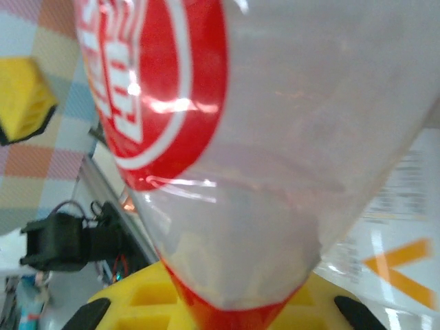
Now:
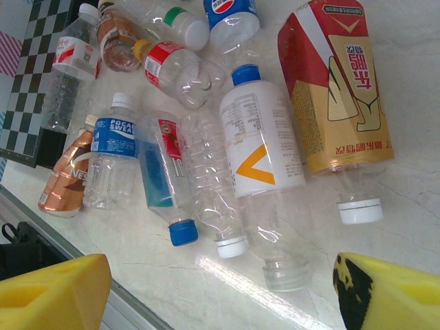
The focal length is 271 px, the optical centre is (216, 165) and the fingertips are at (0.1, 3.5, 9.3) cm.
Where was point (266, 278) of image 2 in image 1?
out of view
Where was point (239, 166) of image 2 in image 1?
[372, 257]
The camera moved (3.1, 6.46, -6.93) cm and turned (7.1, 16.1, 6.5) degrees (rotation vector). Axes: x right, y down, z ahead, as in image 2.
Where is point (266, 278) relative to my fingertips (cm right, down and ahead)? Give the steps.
Same point in image 1: out of view, so can't triangulate
Estimated depth ≈ 23.6 cm
Right of the camera = (x - centre x) × depth / focal length = (266 - 216) × 23.6 / 271 = 4.4 cm
Down from the camera = (y - centre y) × depth / focal length = (278 - 165) × 23.6 / 271 = 9.8 cm
Offset = (right, down, depth) - fingertips = (4.4, 9.8, 23.6) - (0.1, 3.5, 9.3) = (4.3, 6.3, 14.3) cm
Between the fingers? no
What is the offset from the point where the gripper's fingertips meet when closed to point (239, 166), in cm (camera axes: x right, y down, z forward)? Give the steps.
Same point in image 1: (372, 257)
Lens distortion: small
With the camera's turn undone = (372, 257) rotated by (-7.1, -16.1, -6.5) degrees = (297, 270)
Parallax in y = 270 - 166 = 104 px
Pixels from centre = 270 - 165 = 105 px
Depth = (focal length × move down - pixels from centre × move ahead) / parallax = (271 × 6.46 - 105 × (-6.93)) / 104 = (1750.66 - (-727.65)) / 104 = 2478.31 / 104 = 23.8 cm
Right of the camera = (x - centre x) × depth / focal length = (239 - 216) × 23.8 / 271 = 2.0 cm
Down from the camera = (y - centre y) × depth / focal length = (166 - 165) × 23.8 / 271 = 0.1 cm
Offset = (right, down, depth) - fingertips = (2.0, 0.1, 23.8) - (0.1, 3.5, 9.3) = (1.9, -3.4, 14.5) cm
Between the fingers? no
